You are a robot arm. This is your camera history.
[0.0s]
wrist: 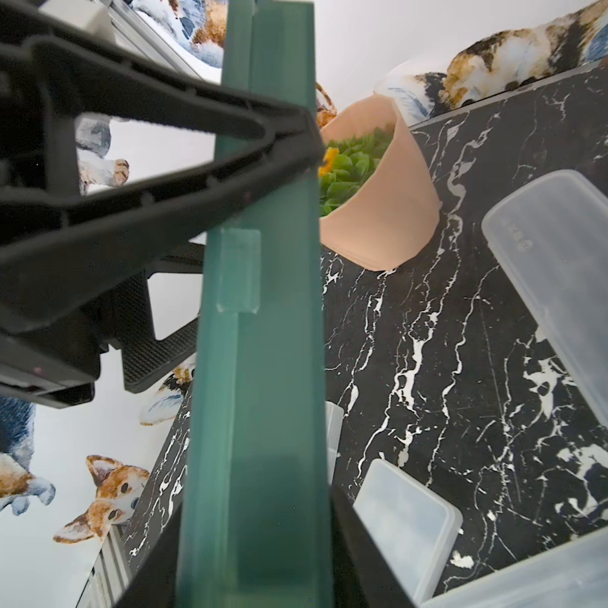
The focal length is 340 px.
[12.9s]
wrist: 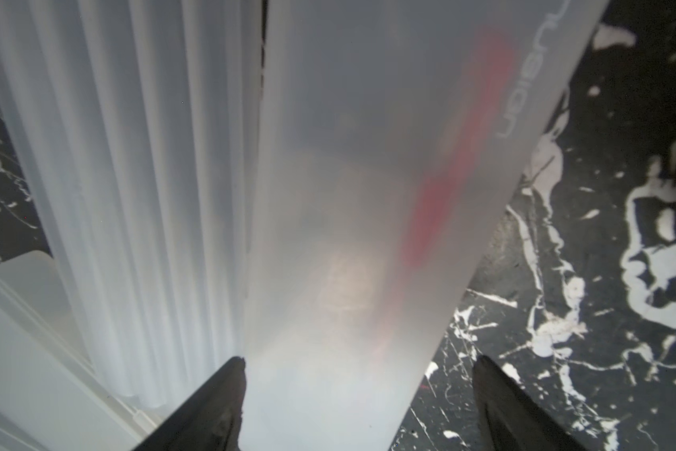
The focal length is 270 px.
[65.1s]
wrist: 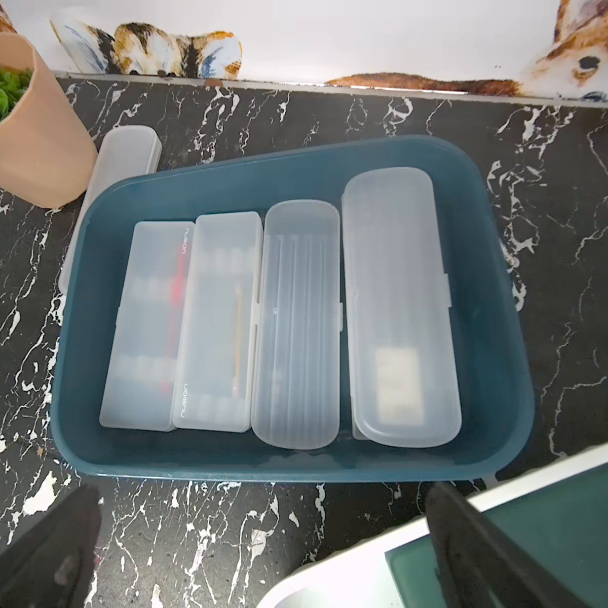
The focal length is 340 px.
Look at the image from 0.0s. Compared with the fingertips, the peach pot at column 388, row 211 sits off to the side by 10.7 cm to the right.
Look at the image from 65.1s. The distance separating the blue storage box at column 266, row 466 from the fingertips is 15.6 cm.
